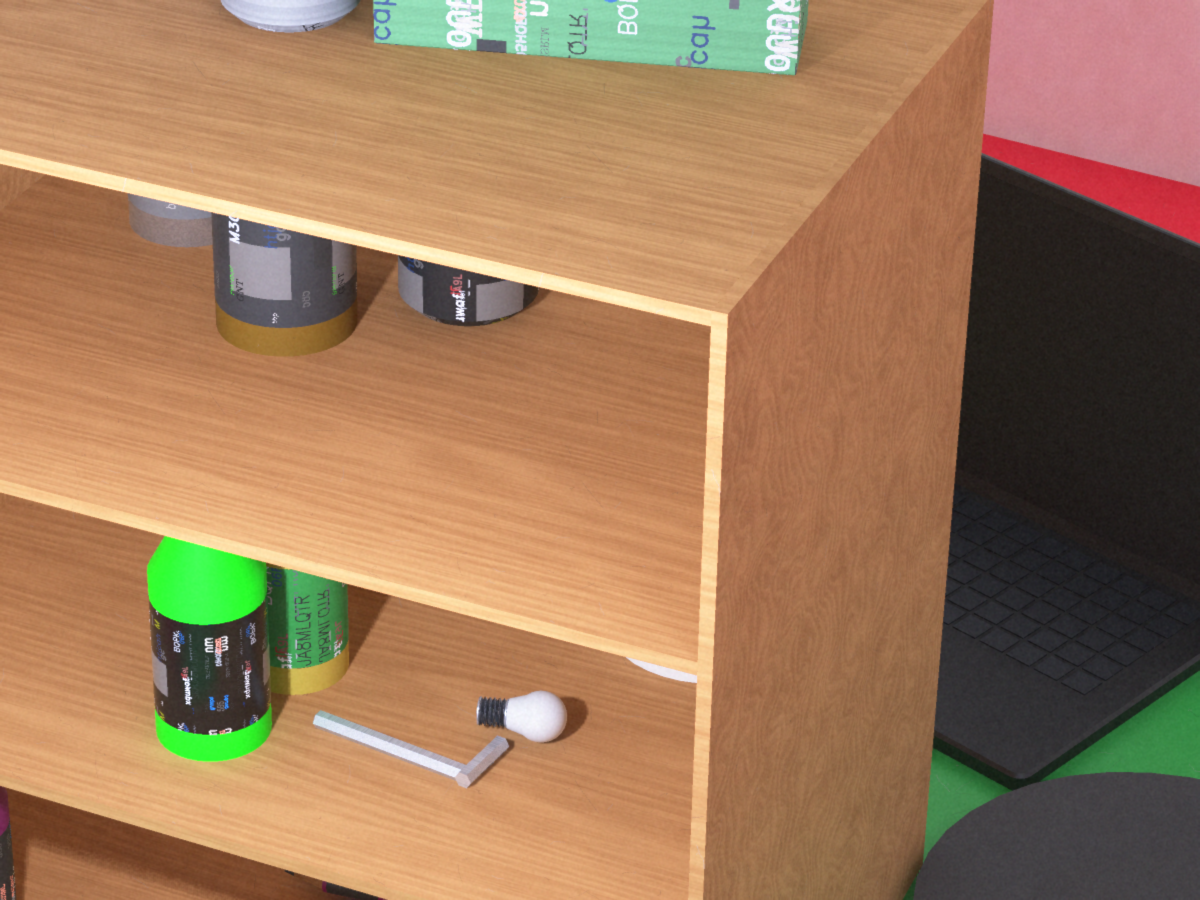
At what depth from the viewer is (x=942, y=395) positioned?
1693 mm

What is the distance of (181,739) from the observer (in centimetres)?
165.6

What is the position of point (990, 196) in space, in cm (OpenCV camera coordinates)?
(22.9, -14.9, 213.8)

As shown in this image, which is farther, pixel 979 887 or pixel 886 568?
pixel 979 887

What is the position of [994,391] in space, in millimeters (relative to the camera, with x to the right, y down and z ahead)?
(232, -34, 2143)

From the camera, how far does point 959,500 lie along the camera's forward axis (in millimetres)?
2147

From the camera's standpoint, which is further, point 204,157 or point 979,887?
point 979,887

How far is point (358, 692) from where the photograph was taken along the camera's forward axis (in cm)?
170.7

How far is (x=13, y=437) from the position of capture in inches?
62.53

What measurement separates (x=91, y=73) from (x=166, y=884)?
486 mm

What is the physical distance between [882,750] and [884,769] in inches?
0.63

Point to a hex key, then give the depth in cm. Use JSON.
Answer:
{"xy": [412, 751], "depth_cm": 165.6}

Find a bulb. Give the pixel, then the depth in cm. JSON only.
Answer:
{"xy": [525, 715], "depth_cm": 166.3}

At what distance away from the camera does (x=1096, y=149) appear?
4373 millimetres

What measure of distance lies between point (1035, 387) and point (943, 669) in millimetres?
210

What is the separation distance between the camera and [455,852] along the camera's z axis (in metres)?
1.605

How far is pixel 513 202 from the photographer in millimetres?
1440

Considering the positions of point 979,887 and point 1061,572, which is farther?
point 1061,572

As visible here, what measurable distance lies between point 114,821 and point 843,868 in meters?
0.399
